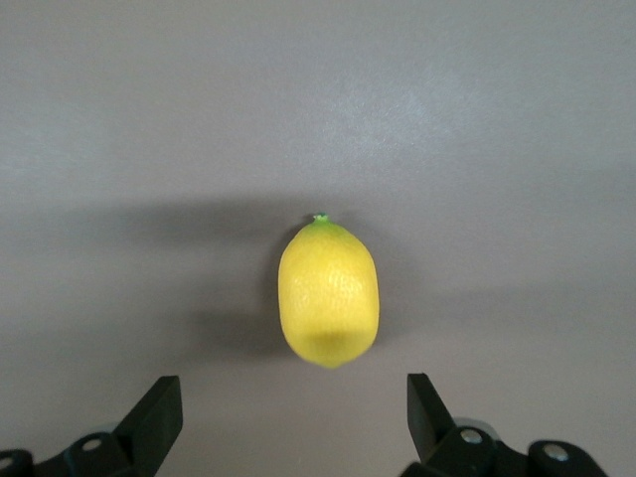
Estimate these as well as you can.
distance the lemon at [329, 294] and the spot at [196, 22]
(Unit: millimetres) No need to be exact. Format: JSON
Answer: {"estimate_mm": 181}
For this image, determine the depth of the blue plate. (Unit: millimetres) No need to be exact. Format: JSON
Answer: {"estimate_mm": null}
